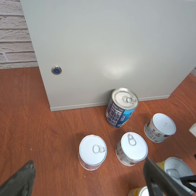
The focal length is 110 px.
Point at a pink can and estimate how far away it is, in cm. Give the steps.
Position in the image: (92, 152)
Opposite edges: (79, 152), (106, 152)
Size in pixels = 106 - 79 = 27 px
True size ~ 7.4 cm
Distance = focal length * true size / size in pixels = 110 * 7.4 / 27 = 30.1 cm
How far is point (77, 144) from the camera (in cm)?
36.0
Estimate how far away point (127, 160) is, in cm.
30.7
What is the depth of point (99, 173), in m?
0.317
